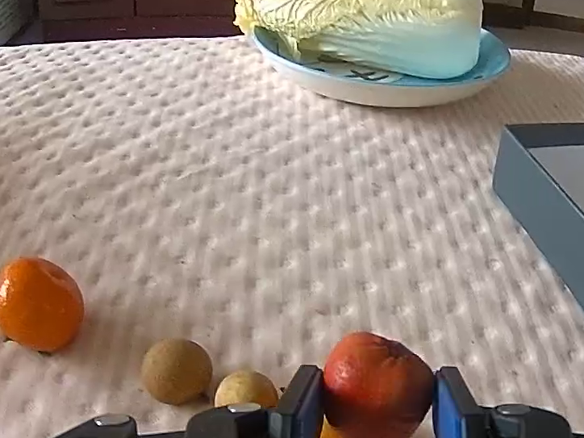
Input: If I tell someone standing where the camera is to look right of the tangerine seen at (39,304) to find the napa cabbage, is that correct advice? Format: JSON
Output: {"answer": "yes"}
Input: Tapping the blue plate seen at (486,78) on its left edge sends it which way, away from the centre or toward the centre of the image? Format: JSON
Output: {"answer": "away from the centre"}
Input: If y increases upward from the bottom of the image, is the y of the napa cabbage minus the y of the tangerine seen at (39,304) positive or negative? Format: JSON
Output: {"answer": "positive"}
Input: To reach the blue plate seen at (486,78) from the image centre, should the gripper move away from or towards the image's right edge? Format: JSON
Output: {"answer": "towards"}
Input: If the tangerine seen at (39,304) and the red apple are sorted by x with reverse=True, which ends up last, the red apple or the tangerine seen at (39,304)? Format: JSON
Output: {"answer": "the tangerine"}
